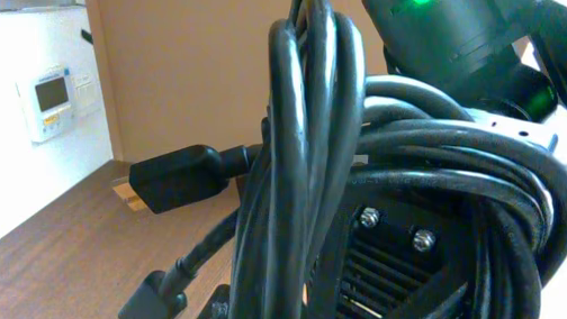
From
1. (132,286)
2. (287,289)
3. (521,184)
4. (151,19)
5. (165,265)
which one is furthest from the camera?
(151,19)

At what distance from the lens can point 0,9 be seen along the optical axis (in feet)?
1.940

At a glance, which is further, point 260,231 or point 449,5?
point 449,5

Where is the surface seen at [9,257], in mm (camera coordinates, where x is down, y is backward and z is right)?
(167, -585, -467)

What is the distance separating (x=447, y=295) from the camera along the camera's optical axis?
4.40 inches

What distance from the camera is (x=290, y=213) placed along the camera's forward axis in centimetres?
6.5

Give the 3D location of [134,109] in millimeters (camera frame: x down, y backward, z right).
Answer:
(-121, -869, -361)

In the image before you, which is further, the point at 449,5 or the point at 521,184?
the point at 449,5

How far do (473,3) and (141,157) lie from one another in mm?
883

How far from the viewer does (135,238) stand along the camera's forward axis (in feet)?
2.160

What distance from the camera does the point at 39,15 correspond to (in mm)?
662

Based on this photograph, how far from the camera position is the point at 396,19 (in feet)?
0.629

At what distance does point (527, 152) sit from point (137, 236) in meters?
0.674

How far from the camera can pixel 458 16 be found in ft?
0.602

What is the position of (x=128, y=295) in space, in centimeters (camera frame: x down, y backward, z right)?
(20.9, -53.5, -23.7)

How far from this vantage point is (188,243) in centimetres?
66.0

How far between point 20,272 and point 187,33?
539mm

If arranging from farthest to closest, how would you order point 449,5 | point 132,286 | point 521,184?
1. point 132,286
2. point 449,5
3. point 521,184

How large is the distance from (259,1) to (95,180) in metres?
0.549

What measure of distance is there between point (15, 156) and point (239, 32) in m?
0.484

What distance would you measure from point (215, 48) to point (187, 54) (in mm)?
67

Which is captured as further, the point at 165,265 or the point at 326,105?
the point at 165,265

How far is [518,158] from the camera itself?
0.104 meters
